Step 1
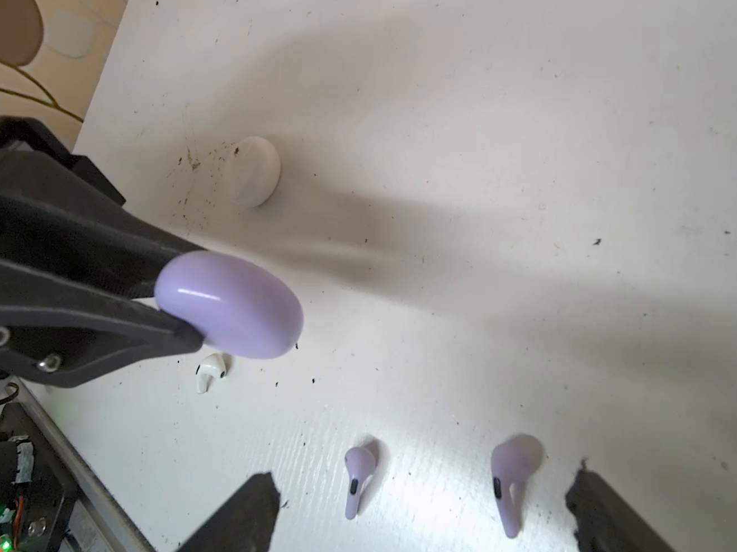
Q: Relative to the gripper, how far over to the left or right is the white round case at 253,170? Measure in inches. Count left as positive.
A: 4.6
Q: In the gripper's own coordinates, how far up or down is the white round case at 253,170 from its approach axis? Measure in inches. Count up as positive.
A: 1.3
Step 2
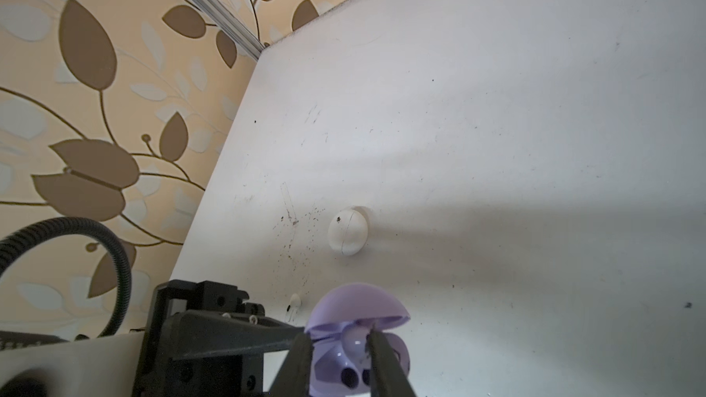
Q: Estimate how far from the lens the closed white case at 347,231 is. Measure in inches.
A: 11.3
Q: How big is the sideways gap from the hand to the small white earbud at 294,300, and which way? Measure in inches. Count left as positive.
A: 1.9
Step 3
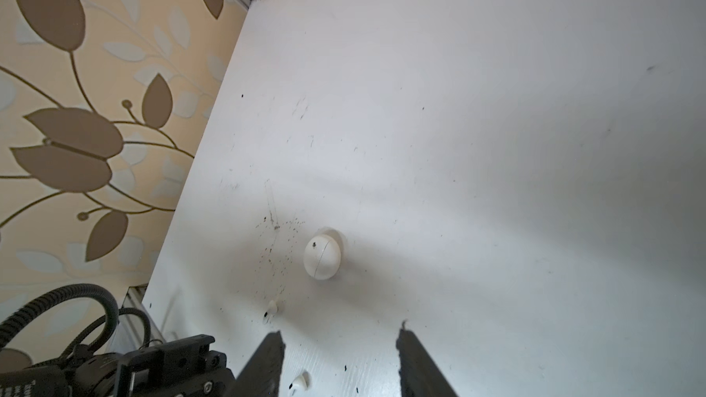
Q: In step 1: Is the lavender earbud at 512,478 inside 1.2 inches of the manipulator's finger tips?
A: no
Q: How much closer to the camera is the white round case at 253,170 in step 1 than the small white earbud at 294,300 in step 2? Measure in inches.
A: 1.9
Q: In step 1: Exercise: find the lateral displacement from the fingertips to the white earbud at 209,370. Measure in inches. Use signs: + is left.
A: 5.6
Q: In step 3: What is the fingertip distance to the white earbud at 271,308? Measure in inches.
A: 11.1
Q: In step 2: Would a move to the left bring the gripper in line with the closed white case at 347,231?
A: no
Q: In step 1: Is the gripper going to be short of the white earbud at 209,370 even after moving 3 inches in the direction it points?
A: yes
